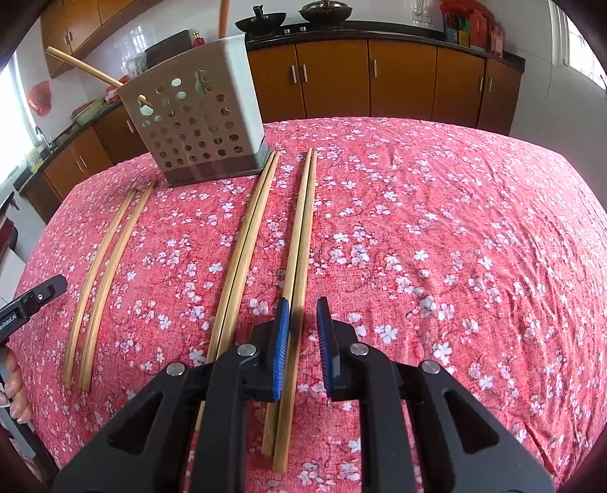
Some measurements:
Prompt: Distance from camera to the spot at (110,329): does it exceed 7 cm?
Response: yes

